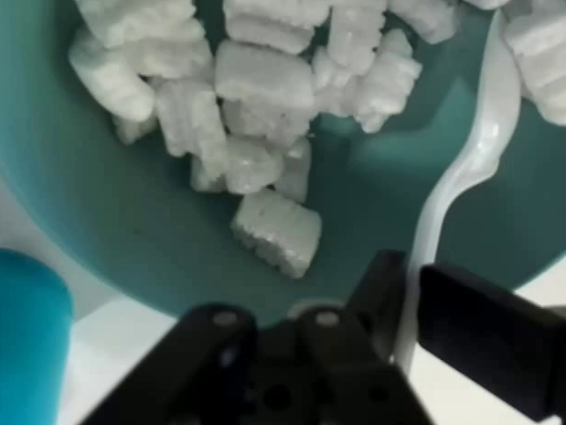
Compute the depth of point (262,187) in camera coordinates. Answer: 23.5 cm.
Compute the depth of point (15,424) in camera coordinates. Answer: 22.6 cm.
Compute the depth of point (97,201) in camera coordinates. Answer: 20.6 cm.
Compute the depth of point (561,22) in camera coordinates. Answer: 16.8 cm.
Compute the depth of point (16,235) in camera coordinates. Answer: 27.6 cm.
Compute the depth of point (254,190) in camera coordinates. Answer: 23.4 cm.
